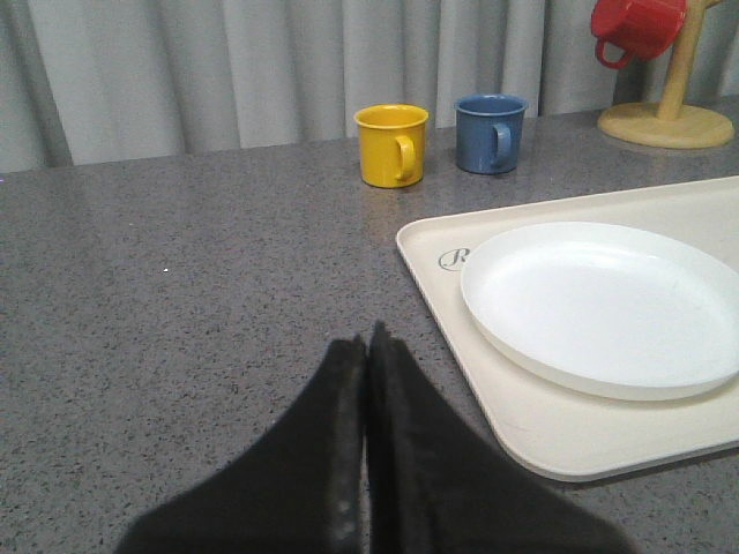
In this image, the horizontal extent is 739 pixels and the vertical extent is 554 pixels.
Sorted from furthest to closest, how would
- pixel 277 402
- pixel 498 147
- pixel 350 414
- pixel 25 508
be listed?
pixel 498 147, pixel 277 402, pixel 25 508, pixel 350 414

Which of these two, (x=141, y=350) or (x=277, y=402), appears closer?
(x=277, y=402)

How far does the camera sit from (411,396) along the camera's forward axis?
0.090 metres

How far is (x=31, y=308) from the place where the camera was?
0.421 meters

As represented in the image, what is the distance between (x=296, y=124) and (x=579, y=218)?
37.3 cm

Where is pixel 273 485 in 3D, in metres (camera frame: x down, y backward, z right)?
(0.026, -0.064, -0.011)

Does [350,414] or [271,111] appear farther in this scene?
[271,111]

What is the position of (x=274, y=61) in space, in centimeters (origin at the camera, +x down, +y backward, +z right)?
(-22.4, -67.2, -11.4)

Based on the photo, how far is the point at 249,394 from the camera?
0.334m

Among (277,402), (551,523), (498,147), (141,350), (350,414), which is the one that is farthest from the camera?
(498,147)

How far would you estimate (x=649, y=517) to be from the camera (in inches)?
10.04

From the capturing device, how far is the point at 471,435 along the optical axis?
0.258 ft

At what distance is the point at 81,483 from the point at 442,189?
0.414m

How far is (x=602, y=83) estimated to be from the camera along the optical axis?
2.569 feet

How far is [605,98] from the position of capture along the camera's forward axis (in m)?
0.797

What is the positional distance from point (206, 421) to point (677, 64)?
66.5cm

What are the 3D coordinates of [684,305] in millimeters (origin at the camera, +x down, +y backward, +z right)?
(37, -387, 213)

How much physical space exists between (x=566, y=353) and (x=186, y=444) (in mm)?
227

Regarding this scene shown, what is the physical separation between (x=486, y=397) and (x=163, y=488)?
17.2 cm

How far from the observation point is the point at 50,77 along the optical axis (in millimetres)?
634

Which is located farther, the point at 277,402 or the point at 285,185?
the point at 285,185

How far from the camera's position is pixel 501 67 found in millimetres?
758

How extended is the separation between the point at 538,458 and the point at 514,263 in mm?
183
